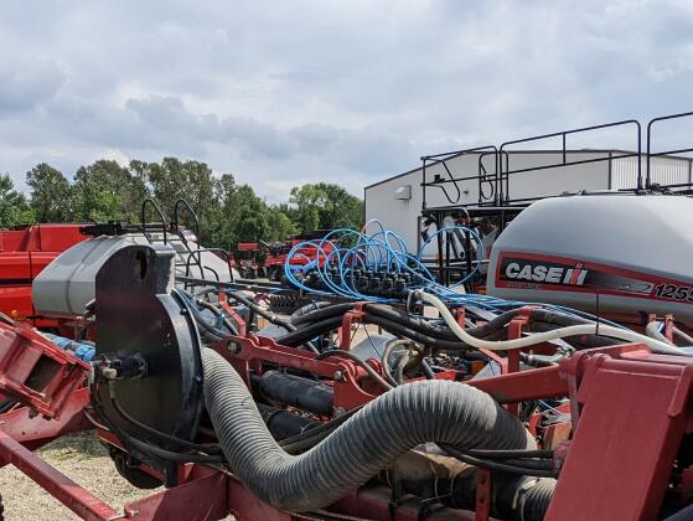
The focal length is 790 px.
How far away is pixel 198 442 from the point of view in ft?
9.57

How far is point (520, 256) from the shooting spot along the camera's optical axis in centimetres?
374

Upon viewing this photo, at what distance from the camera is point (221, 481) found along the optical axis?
9.04 ft

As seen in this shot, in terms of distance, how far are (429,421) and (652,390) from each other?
1.96 feet

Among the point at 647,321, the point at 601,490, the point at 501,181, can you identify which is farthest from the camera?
the point at 501,181

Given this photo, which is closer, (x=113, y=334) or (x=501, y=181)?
(x=113, y=334)

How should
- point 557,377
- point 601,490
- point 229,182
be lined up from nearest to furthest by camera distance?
point 601,490 → point 557,377 → point 229,182

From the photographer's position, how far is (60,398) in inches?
127

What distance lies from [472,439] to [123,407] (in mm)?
1580

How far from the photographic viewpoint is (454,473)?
230 cm

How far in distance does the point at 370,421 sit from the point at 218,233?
1284 inches

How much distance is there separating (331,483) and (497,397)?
516 millimetres

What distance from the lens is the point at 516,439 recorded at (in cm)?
218

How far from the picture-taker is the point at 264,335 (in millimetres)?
3815

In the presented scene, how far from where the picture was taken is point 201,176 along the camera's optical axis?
72.6m

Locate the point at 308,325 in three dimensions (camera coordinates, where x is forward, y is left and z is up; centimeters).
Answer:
(342, 17, -29)

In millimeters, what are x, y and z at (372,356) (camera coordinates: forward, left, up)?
(3320, -108, -409)

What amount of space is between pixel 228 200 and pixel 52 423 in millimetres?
64910

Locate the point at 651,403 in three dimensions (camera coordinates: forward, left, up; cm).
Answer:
(154, -59, -28)

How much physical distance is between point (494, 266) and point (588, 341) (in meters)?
0.62

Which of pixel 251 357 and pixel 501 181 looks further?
pixel 501 181

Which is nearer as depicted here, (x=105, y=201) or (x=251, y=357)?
(x=251, y=357)

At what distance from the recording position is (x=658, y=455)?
58.2 inches
